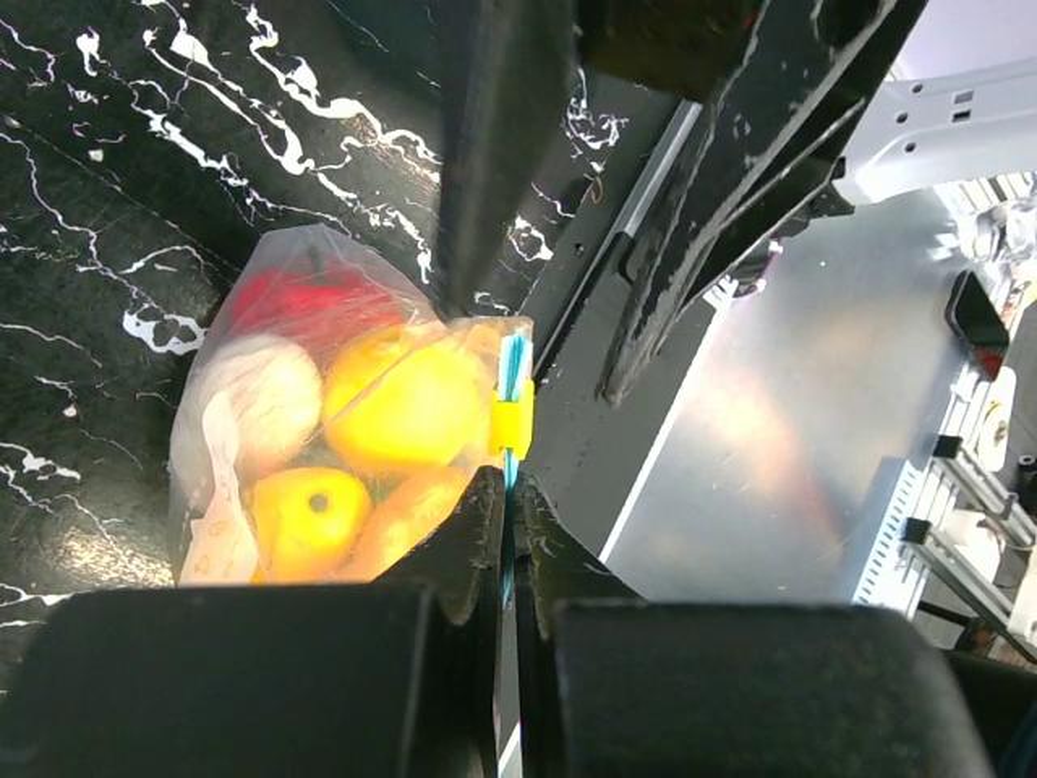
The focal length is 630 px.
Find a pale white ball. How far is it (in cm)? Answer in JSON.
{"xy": [268, 376], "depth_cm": 24.4}
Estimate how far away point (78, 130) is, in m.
0.327
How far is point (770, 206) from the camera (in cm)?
15.4
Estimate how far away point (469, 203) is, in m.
0.127
